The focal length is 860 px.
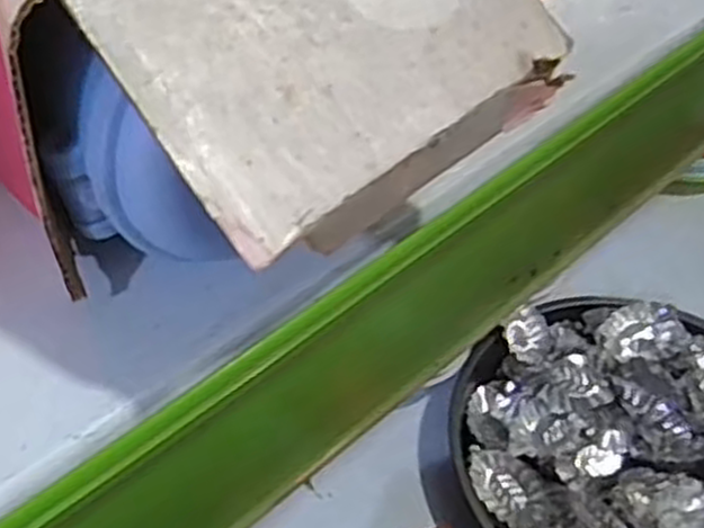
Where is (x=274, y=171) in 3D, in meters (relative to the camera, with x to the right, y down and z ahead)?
(-0.012, -0.014, 0.124)

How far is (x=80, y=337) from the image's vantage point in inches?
6.25

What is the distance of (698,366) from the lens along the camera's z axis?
557mm

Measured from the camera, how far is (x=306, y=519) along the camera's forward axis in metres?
0.53

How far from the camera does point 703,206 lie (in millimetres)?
704

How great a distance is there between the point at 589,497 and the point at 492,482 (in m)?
0.05

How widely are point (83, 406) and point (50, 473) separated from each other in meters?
0.01

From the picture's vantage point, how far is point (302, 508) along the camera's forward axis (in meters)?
0.53

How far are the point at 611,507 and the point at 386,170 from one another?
0.42 meters

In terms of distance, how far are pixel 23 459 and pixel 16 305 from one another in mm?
34

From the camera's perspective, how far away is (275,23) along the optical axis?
0.425 feet

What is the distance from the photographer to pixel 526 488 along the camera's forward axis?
20.47 inches

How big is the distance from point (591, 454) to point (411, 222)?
14.86 inches

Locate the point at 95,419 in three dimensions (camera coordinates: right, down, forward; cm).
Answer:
(-4.5, 2.7, 14.9)

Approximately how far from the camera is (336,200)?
0.13 metres

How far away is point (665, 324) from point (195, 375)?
0.49 metres

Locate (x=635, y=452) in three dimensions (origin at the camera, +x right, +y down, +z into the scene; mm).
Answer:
(160, 106, 532)

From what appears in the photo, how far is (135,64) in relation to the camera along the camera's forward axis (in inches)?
4.63
